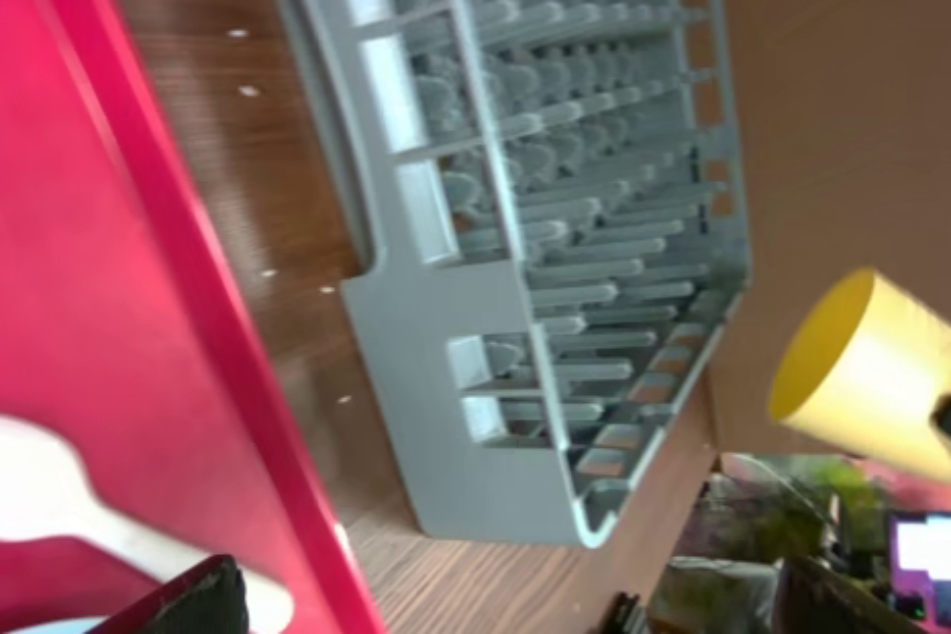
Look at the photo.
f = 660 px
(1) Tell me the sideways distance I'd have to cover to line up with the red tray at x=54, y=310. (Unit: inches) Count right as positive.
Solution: -6.0
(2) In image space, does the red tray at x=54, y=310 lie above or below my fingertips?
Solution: above
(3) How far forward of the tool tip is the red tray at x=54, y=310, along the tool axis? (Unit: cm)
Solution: 13.0
